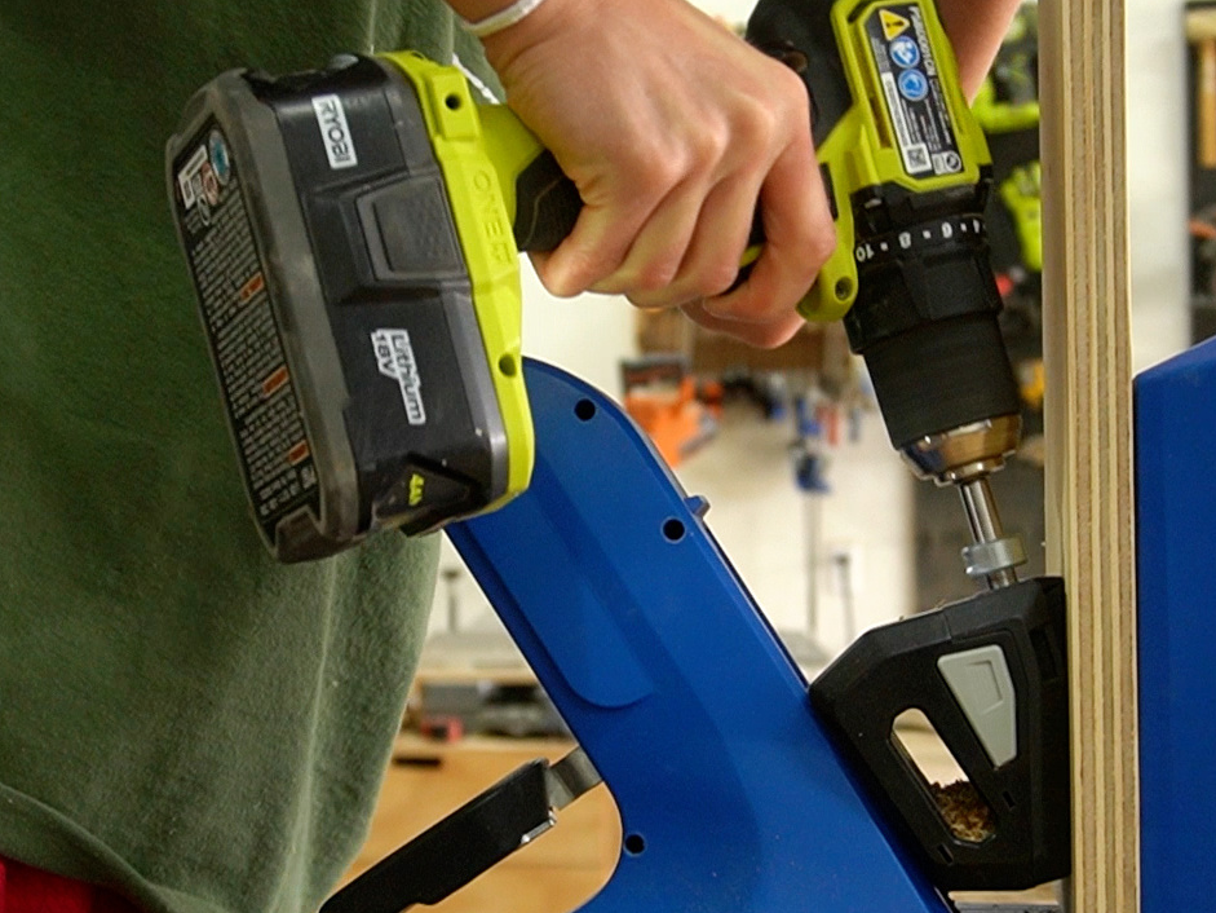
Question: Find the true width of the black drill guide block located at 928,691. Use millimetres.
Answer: It measures about 62mm.

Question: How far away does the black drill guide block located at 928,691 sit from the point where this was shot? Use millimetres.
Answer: 626mm, roughly.

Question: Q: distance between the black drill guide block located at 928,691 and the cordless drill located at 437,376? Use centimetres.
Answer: About 16.4cm, straight-line.

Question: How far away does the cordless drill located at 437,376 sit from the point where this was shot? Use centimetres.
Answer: Around 57.8cm.

